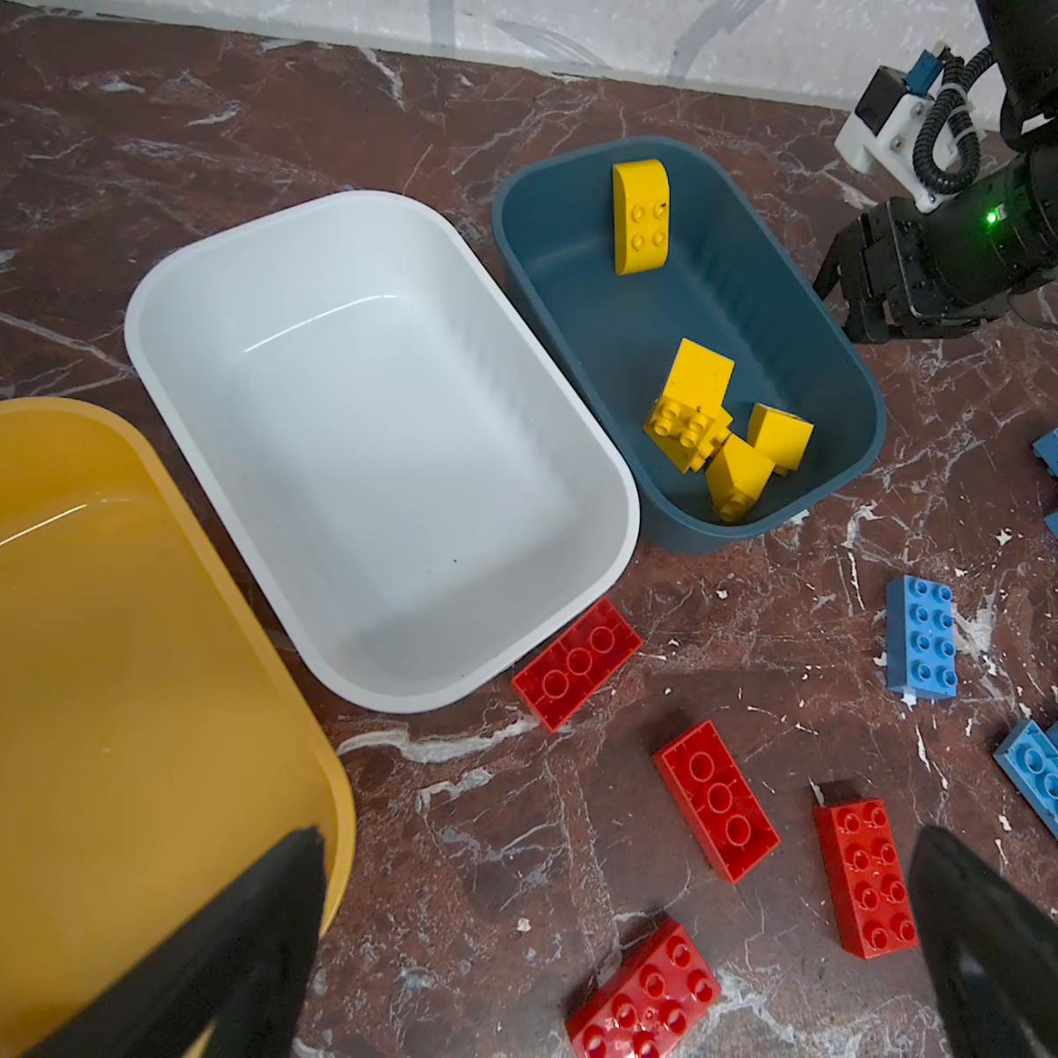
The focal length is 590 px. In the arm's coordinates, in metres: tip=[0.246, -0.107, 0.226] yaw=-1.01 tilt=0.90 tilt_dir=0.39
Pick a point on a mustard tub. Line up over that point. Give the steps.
Mustard tub: at (4, 685)
Spot straight below the gripper: (517, 827)
Error right in the image ≈ -0.229 m
Error up in the image ≈ 0.056 m
Image right, in the arm's axes = (cos(yaw), sin(yaw)) = (cos(-1.01), sin(-1.01)) = (0.532, -0.847)
Image up, in the arm's axes = (-sin(yaw), cos(yaw)) = (0.847, 0.532)
Move = error right × image right + error up × image up = -0.229 × (0.532, -0.847) + 0.056 × (0.847, 0.532) = (-0.074, 0.224) m
Goal = tip + move = (0.246, -0.107) + (-0.074, 0.224) = (0.172, 0.117) m
Length of the move = √((-0.074)² + 0.224²) = 0.236 m
Lined up to begin with (within 0.02 m)? 0.236 ≥ 0.02, so no
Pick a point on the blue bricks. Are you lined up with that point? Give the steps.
Blue bricks: at (921, 637)
Spot straight below the gripper: (517, 827)
Error right in the image ≈ 0.227 m
Error up in the image ≈ 0.090 m
Image right, in the arm's axes = (cos(yaw), sin(yaw)) = (cos(-1.01), sin(-1.01)) = (0.532, -0.847)
Image up, in the arm's axes = (-sin(yaw), cos(yaw)) = (0.847, 0.532)
Move = error right × image right + error up × image up = 0.227 × (0.532, -0.847) + 0.090 × (0.847, 0.532) = (0.197, -0.144) m
Goal = tip + move = (0.246, -0.107) + (0.197, -0.144) = (0.443, -0.251) m
Length of the move = √(0.197² + (-0.144)²) = 0.244 m
Lined up (within 0.02 m)? 0.244 ≥ 0.02, so no
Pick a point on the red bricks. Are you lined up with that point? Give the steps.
Red bricks: at (718, 800)
Spot straight below the gripper: (517, 827)
Error right in the image ≈ 0.098 m
Error up in the image ≈ 0.010 m
Image right, in the arm's axes = (cos(yaw), sin(yaw)) = (cos(-1.01), sin(-1.01)) = (0.532, -0.847)
Image up, in the arm's axes = (-sin(yaw), cos(yaw)) = (0.847, 0.532)
Move = error right × image right + error up × image up = 0.098 × (0.532, -0.847) + 0.010 × (0.847, 0.532) = (0.061, -0.078) m
Goal = tip + move = (0.246, -0.107) + (0.061, -0.078) = (0.307, -0.185) m
Length of the move = √(0.061² + (-0.078)²) = 0.099 m
Lined up (within 0.02 m)? 0.099 ≥ 0.02, so no
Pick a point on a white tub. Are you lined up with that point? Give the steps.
White tub: at (379, 460)
Spot straight below the gripper: (517, 827)
Error right in the image ≈ -0.087 m
Error up in the image ≈ 0.177 m
Image right, in the arm's axes = (cos(yaw), sin(yaw)) = (cos(-1.01), sin(-1.01)) = (0.532, -0.847)
Image up, in the arm's axes = (-sin(yaw), cos(yaw)) = (0.847, 0.532)
Move = error right × image right + error up × image up = -0.087 × (0.532, -0.847) + 0.177 × (0.847, 0.532) = (0.104, 0.168) m
Goal = tip + move = (0.246, -0.107) + (0.104, 0.168) = (0.350, 0.061) m
Length of the move = √(0.104² + 0.168²) = 0.198 m
Lined up (within 0.02 m)? 0.198 ≥ 0.02, so no
